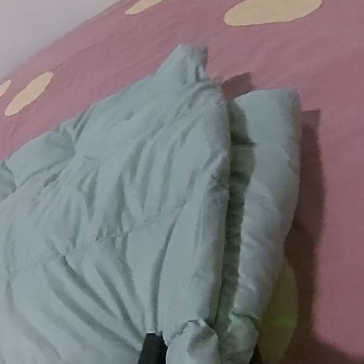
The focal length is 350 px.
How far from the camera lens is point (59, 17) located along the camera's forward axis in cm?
72.9

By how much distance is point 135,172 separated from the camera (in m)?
0.171

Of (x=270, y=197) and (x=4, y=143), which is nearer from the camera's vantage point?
(x=270, y=197)

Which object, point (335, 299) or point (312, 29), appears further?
point (312, 29)

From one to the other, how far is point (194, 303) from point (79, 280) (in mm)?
64

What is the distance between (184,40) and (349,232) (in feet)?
0.985

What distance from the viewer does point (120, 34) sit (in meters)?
0.503

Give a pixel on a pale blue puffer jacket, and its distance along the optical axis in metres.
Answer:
(52, 246), 0.170 metres

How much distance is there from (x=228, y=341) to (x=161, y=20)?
0.460 metres

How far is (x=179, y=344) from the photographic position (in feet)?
0.317

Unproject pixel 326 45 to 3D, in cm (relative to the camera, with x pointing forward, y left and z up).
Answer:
(25.1, -11.1, 11.4)

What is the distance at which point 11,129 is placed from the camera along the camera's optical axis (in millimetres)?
462

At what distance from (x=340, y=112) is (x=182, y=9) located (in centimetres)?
35.0

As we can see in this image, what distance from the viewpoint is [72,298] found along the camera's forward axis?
0.142 meters

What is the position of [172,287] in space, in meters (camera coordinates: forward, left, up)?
(0.120, 0.004, -0.037)

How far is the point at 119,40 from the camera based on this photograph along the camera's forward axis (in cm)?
47.8

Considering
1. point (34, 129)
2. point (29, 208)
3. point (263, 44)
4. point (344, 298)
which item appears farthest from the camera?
point (34, 129)

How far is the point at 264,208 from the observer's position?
13.4 cm
